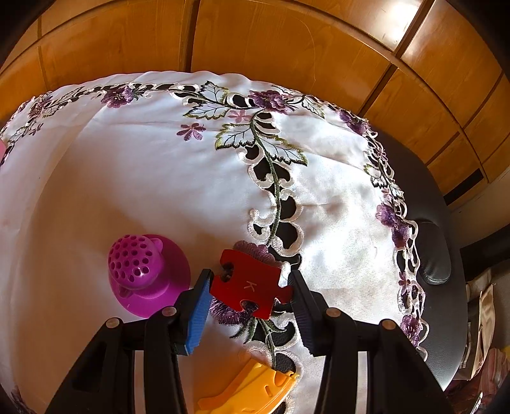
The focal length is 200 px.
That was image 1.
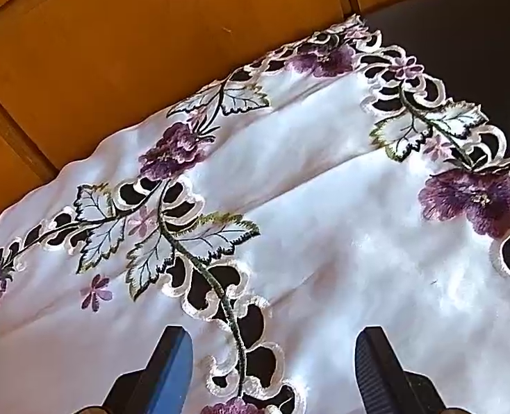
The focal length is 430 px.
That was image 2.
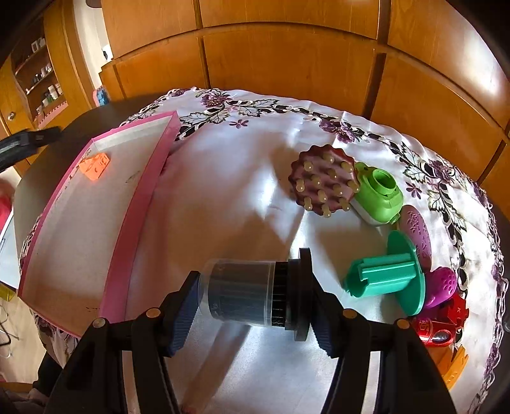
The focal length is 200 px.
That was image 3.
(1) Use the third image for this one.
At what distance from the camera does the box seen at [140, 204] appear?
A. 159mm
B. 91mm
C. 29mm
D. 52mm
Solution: A
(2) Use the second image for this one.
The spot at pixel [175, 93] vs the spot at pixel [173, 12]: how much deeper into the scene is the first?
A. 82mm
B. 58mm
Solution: B
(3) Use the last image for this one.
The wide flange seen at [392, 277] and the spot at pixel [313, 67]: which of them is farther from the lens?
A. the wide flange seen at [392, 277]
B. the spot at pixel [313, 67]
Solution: B
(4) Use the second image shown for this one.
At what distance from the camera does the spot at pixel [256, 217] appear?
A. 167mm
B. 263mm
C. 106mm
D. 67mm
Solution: B
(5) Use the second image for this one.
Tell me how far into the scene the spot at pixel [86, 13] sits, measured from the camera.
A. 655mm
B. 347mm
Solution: B
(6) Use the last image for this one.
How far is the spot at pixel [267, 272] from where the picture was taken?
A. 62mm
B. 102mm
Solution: B
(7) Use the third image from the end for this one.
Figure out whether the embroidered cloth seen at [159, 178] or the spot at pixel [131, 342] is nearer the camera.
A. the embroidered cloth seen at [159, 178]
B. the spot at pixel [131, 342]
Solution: B
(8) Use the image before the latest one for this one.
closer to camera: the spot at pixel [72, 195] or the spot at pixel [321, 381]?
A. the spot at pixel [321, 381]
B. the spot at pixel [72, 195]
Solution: A
